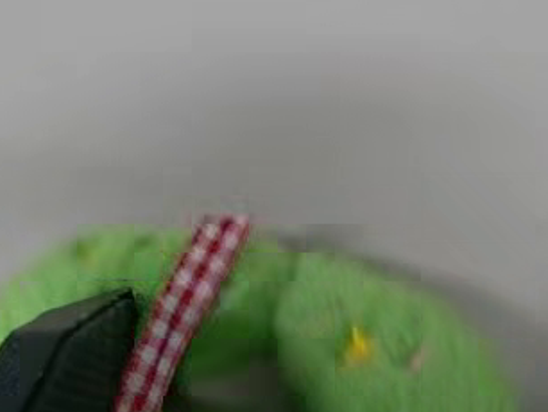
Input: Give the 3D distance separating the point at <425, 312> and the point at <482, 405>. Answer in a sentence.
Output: The 3D distance between the point at <425, 312> and the point at <482, 405> comes to 0.016 metres.
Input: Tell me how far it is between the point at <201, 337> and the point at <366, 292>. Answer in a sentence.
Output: The segment joining the point at <201, 337> and the point at <366, 292> has a length of 0.025 metres.
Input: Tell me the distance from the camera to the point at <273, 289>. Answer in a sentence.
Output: The point at <273, 289> has a depth from the camera of 0.105 metres.
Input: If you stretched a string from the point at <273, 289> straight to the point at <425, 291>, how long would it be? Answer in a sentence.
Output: In the real scene, the point at <273, 289> and the point at <425, 291> are separated by 0.029 metres, point to point.
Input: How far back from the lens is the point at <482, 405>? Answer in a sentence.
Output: As far as I can tell, the point at <482, 405> is 0.094 metres from the camera.
